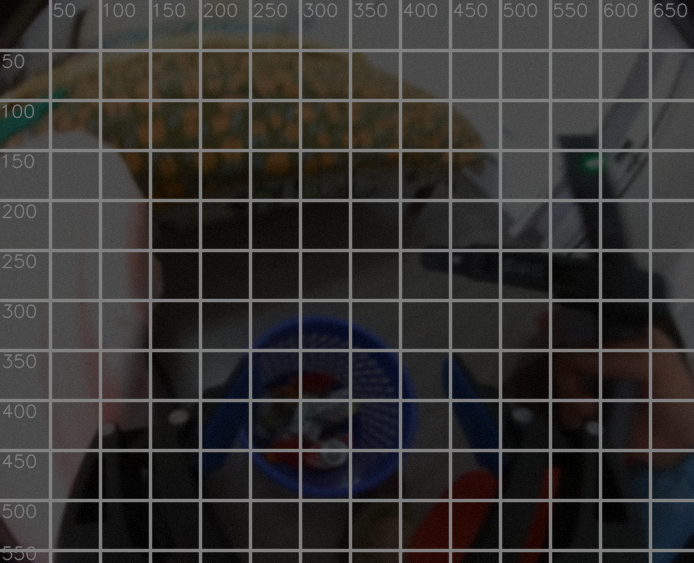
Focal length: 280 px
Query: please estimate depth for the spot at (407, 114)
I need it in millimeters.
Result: around 675 mm
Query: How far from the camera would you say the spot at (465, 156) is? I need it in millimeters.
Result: around 836 mm
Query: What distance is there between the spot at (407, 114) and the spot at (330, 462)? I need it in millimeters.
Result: around 866 mm
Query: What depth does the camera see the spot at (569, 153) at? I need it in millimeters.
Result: around 109 mm
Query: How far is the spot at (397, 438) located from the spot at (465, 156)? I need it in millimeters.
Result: around 890 mm
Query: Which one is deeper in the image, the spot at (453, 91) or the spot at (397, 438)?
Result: the spot at (453, 91)
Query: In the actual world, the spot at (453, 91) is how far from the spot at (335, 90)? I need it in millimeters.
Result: around 1405 mm
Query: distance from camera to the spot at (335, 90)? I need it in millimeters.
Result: around 551 mm
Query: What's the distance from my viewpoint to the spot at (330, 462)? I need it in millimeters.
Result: around 422 mm
